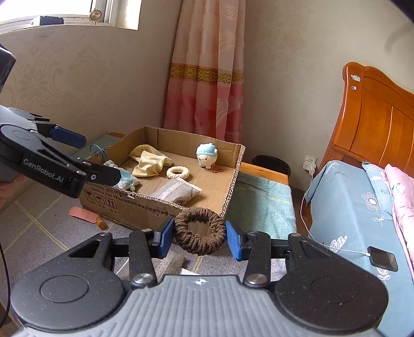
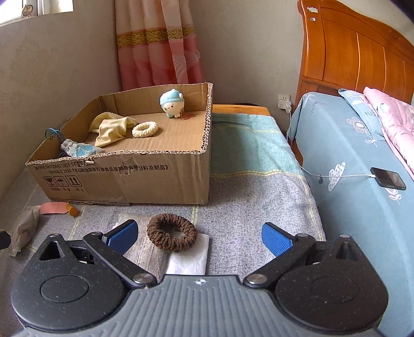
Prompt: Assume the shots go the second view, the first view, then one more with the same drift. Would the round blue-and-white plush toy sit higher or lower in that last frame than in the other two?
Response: lower

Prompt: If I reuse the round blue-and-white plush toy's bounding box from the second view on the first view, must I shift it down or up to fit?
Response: down

